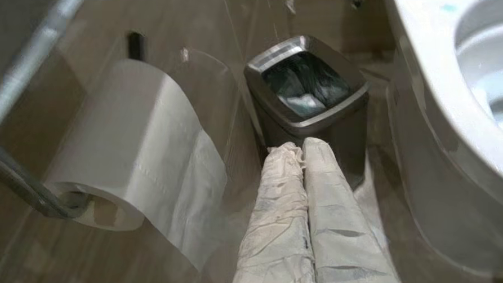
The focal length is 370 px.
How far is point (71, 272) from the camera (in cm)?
29.8
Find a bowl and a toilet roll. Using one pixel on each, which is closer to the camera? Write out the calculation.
Bowl: at (422, 39), depth: about 50.8 cm
Toilet roll: at (141, 140), depth: about 23.6 cm
Comparison: 23.6 < 50.8
Closer to the camera: toilet roll
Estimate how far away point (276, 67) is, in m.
0.726
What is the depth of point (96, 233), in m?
0.326
